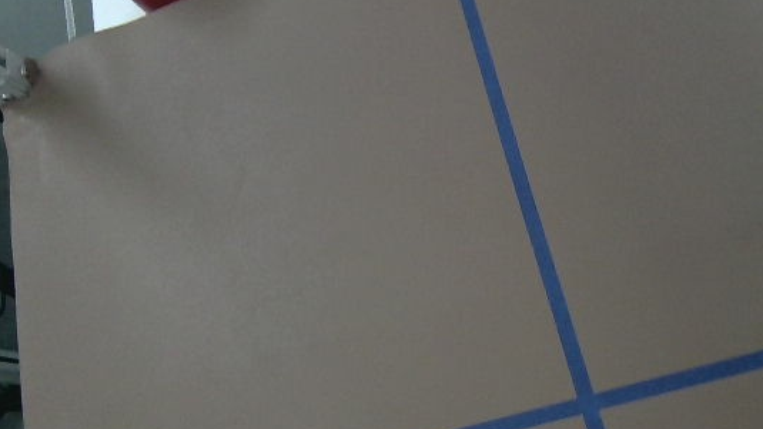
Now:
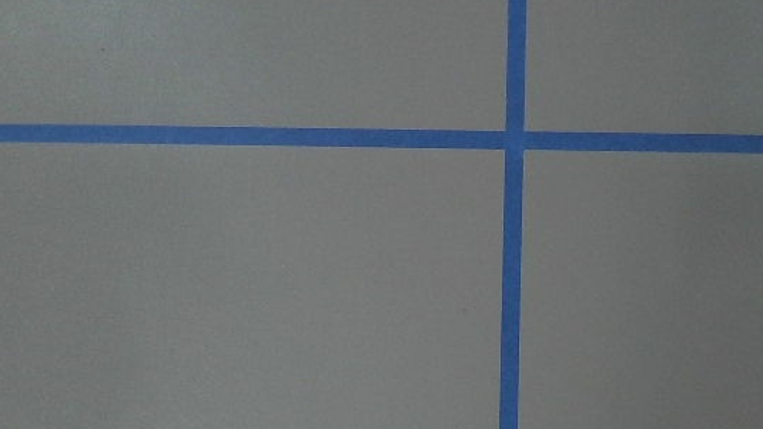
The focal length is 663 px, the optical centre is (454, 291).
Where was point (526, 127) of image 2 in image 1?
[595, 390]
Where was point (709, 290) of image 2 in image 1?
out of view
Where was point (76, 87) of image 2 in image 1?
out of view
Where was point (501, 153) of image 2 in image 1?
[579, 418]
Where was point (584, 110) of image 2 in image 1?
[641, 360]
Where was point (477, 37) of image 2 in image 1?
[528, 325]
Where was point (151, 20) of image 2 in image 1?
[268, 387]
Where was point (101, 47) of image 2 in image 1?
[235, 419]
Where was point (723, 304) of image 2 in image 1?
out of view
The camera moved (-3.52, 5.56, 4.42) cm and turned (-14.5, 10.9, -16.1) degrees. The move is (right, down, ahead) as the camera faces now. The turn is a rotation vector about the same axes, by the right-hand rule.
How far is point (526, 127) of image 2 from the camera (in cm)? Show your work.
Same point in image 1: (595, 390)
Lens distortion: small
With the camera's turn undone = (595, 390) rotated by (14.5, -10.9, 16.1) degrees = (458, 239)
Disparity in y = 239 - 127 = 112 px
Pixels from centre = 239 - 291 = -52 px
Depth = (focal length · move down - pixels from centre · move ahead) / disparity = (663 · 5.56 - (-52) · 4.42) / 112 = (3686.28 - (-229.84)) / 112 = 3916.12 / 112 = 35.0 cm
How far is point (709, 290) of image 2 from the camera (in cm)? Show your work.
Same point in image 1: out of view, so can't triangulate
Depth by eye ≈ 34.7 cm
